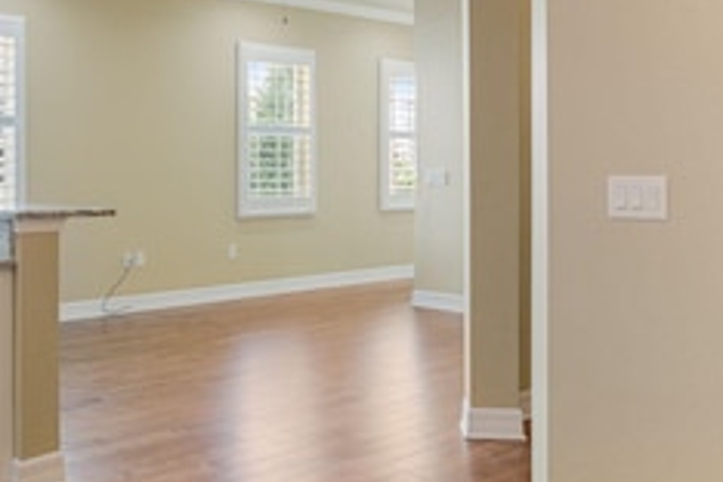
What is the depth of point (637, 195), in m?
2.451
